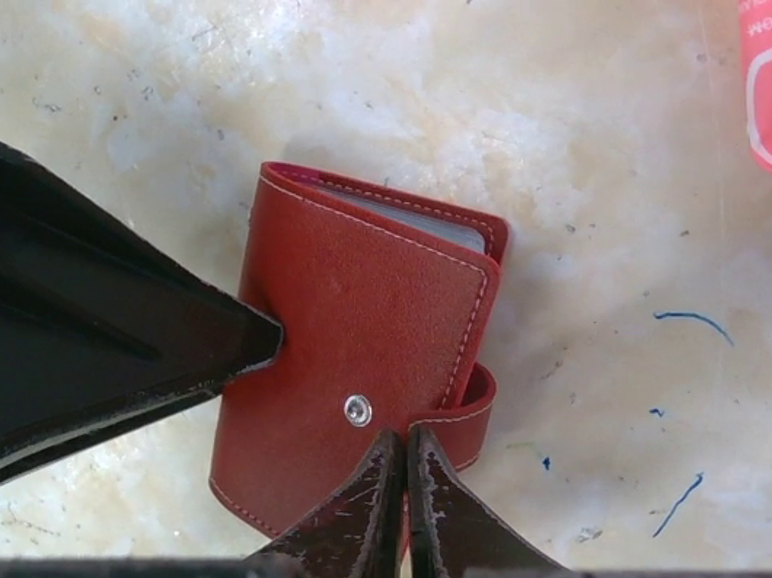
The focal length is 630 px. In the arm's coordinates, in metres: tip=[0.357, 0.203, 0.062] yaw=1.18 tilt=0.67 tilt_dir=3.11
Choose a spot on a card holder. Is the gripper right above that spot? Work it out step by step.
Card holder: at (370, 258)
Spot straight below the gripper: (422, 422)
Offset right in the picture ≈ -0.014 m
Offset up in the picture ≈ 0.042 m
Picture right, in the arm's axes = (cos(yaw), sin(yaw)) = (cos(1.18), sin(1.18)) = (0.381, 0.925)
Picture up, in the arm's axes = (-sin(yaw), cos(yaw)) = (-0.925, 0.381)
Move = offset right · picture right + offset up · picture up = -0.014 · (0.381, 0.925) + 0.042 · (-0.925, 0.381) = (-0.044, 0.003) m
Target = tip + move = (0.357, 0.203) + (-0.044, 0.003) = (0.313, 0.206) m
Distance to move = √((-0.044)² + 0.003²) = 0.044 m
Lined up (within 0.02 m)? 0.044 ≥ 0.02, so no
